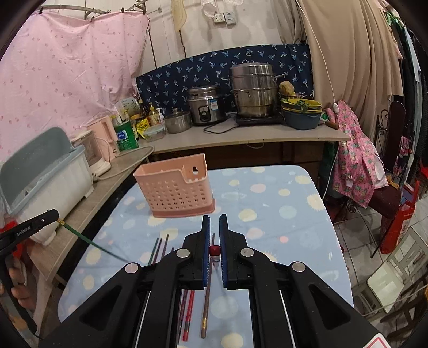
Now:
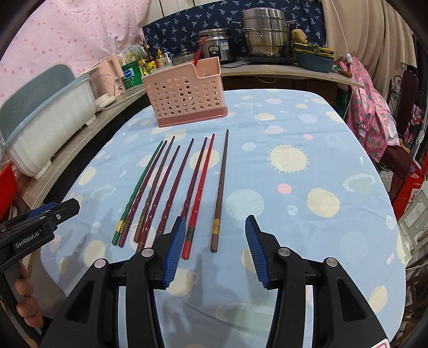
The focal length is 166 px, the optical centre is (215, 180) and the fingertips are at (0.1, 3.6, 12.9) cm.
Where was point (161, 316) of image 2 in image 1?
out of view
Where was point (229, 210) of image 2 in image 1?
[214, 311]
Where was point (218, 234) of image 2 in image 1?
[206, 328]
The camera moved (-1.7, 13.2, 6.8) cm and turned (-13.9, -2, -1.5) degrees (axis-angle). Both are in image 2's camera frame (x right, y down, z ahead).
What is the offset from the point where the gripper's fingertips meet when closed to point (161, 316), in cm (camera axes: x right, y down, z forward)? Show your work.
In image 1: out of view, so can't triangulate
Depth by eye: about 12.2 cm
Right of the camera: about -5.5 cm
Down from the camera: about 14.2 cm
Offset = (right, down, depth) - fingertips = (-5.5, 14.2, 12.2) - (0.1, 3.6, 12.9) = (-5.6, 10.6, -0.7) cm
Would the fingertips close on that exact spot? no
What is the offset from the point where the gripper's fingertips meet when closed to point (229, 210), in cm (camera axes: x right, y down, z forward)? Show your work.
In image 1: (214, 311)
Lens distortion: too large to triangulate
Depth by eye: about 20.3 cm
Right of the camera = (x - centre x) * depth / focal length = (229 - 215) * 20.3 / 166 = 1.7 cm
Down from the camera = (y - centre y) * depth / focal length = (210 - 180) * 20.3 / 166 = 3.7 cm
Offset = (right, down, depth) - fingertips = (1.7, 3.7, 20.3) - (0.1, 3.6, 12.9) = (1.6, 0.1, 7.4) cm
Would the fingertips close on that exact spot? no
